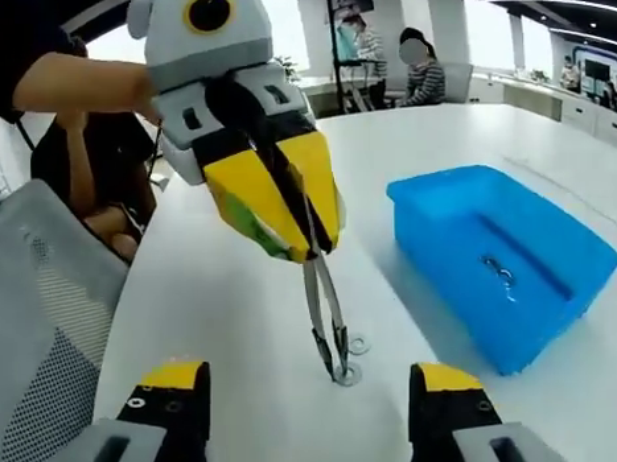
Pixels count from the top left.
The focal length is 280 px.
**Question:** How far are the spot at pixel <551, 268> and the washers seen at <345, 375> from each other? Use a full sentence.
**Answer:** The estimated distance from the washers seen at <345, 375> to the spot at pixel <551, 268> is 18.8 cm.

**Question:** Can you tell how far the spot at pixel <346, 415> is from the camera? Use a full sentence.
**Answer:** The depth of the spot at pixel <346, 415> is 12.3 cm.

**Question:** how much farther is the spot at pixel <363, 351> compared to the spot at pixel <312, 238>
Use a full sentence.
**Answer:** Subtracting the depth of the spot at pixel <312, 238> from that of the spot at pixel <363, 351> gives 6.5 cm.

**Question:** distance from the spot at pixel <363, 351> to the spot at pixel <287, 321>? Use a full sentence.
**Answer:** The actual distance between the spot at pixel <363, 351> and the spot at pixel <287, 321> is close to 5.8 cm.

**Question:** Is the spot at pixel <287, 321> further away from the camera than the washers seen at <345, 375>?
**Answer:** Yes

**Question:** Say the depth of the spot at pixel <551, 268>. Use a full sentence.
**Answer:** The depth of the spot at pixel <551, 268> is 16.4 cm.

